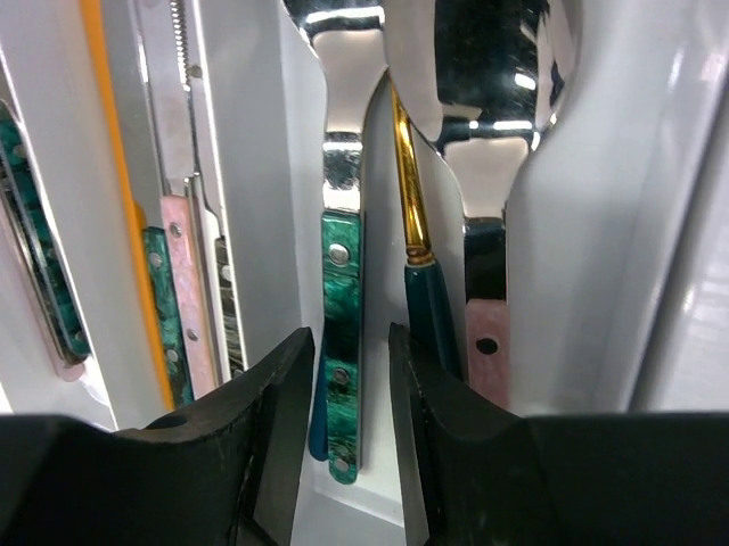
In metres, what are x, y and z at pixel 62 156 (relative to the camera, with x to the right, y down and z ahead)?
(-0.108, -0.042, 0.157)

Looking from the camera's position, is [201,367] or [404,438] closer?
[404,438]

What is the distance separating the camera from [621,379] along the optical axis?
117 mm

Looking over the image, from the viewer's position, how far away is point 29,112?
0.478 ft

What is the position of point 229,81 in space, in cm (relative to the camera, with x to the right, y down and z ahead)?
(-3.6, -5.1, 11.6)

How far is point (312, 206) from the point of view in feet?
0.47

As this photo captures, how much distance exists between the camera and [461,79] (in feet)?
0.33

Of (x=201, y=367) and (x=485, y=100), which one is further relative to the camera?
(x=201, y=367)

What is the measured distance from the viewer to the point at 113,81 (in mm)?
154

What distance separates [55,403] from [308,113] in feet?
0.75

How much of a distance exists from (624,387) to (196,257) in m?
0.15

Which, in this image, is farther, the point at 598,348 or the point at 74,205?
the point at 74,205

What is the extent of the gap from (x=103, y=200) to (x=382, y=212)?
0.11m

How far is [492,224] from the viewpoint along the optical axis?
0.11 meters

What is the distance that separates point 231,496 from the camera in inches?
2.38

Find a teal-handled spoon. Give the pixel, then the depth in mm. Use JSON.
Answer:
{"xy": [340, 286], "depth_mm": 139}

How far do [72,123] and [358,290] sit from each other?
0.390ft

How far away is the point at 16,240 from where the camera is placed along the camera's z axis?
204 millimetres
